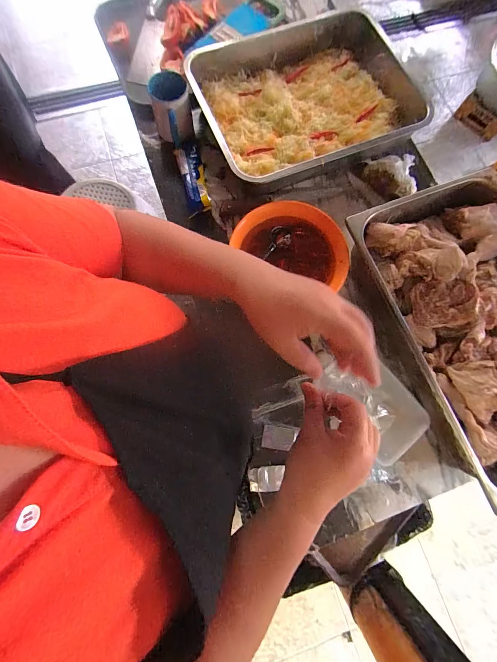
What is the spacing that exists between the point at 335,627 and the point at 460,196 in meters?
1.603

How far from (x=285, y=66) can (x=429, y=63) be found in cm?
212.1

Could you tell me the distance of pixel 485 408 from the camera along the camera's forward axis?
508 mm

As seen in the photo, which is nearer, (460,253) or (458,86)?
(460,253)

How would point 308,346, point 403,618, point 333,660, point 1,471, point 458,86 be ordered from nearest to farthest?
point 1,471
point 308,346
point 403,618
point 333,660
point 458,86

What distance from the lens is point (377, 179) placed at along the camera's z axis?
64.2 cm

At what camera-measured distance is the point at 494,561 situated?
1332 mm

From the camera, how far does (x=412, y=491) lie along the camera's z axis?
53.5cm

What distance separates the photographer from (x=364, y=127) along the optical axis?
0.648 metres

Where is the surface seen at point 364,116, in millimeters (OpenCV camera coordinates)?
(258, -487, 654)

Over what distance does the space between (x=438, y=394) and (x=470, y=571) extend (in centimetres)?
138.6

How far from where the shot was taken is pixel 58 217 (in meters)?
0.246

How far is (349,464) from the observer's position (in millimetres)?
271

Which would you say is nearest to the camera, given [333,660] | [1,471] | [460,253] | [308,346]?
[1,471]

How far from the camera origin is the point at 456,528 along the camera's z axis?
1409mm

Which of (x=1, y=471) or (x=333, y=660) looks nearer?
(x=1, y=471)

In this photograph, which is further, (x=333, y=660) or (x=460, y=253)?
(x=333, y=660)

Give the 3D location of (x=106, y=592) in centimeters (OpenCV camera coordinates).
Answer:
(-8.2, 15.0, 17.2)

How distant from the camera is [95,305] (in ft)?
0.707

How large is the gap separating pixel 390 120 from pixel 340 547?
100.3 centimetres

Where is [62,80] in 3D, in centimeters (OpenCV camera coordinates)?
(-133.0, -179.6, 198.3)

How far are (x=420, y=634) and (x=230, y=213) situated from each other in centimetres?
89.5

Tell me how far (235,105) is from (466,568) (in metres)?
1.897
